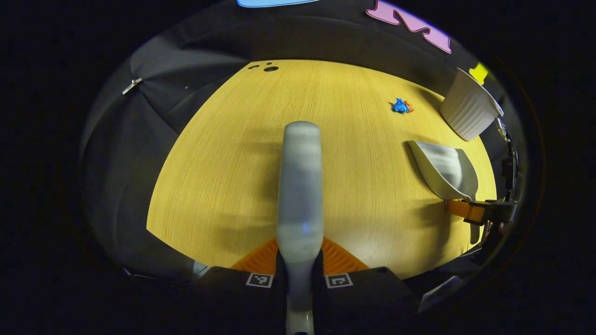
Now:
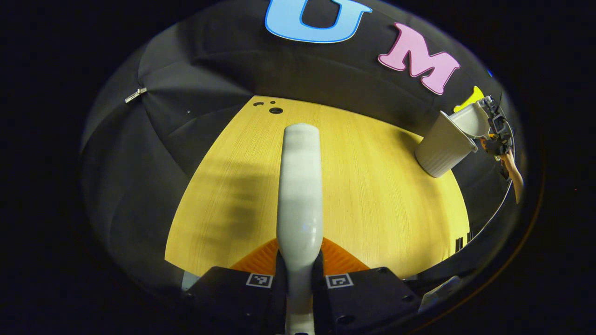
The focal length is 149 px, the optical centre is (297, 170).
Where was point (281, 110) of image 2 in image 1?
[277, 69]
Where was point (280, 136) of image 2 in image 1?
[271, 92]
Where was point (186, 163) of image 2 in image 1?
hidden
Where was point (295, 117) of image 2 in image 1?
[291, 74]
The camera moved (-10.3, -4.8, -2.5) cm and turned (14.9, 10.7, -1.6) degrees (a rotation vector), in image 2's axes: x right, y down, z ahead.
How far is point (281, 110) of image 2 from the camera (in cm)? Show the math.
Same point in image 1: (277, 69)
Lens distortion: too large to triangulate
Estimated depth ≈ 59.7 cm
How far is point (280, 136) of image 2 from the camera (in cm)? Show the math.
Same point in image 1: (271, 92)
Lens distortion: too large to triangulate
Estimated depth ≈ 48.0 cm
